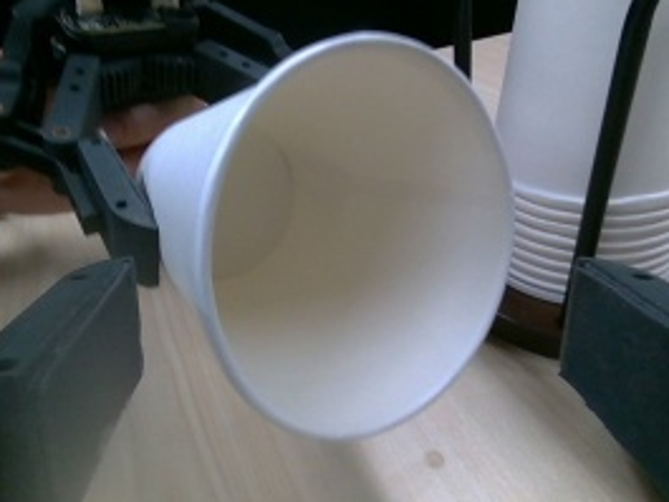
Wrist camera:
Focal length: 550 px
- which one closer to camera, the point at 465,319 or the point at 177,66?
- the point at 465,319
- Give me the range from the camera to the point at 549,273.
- 20.3 cm
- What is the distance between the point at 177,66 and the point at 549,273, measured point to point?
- 15.4 cm
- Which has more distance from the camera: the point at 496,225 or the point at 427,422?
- the point at 427,422
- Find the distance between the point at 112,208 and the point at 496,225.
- 8.9 cm
